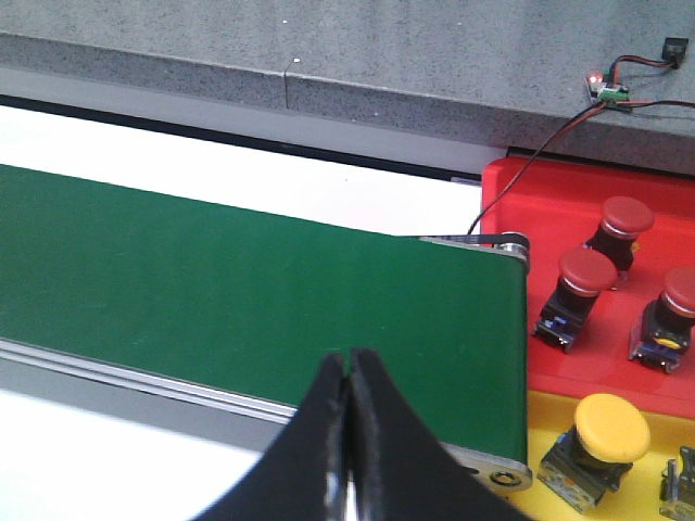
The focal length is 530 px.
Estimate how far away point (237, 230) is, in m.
0.392
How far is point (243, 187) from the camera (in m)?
0.539
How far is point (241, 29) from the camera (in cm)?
56.4
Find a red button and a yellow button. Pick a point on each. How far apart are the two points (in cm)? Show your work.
Red button: pixel (626, 214), depth ≈ 40.1 cm
Yellow button: pixel (611, 428), depth ≈ 28.3 cm
Offset across the image ≈ 13.8 cm
Depth offset = 40.1 - 28.3 = 11.8 cm
Straight-line distance = √(offset across the image² + depth offset²) = √(13.8² + 11.8²) = 18.2 cm
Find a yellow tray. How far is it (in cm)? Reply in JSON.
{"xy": [635, 502], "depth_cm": 32.9}
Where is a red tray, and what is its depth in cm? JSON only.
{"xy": [554, 203], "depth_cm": 52.1}
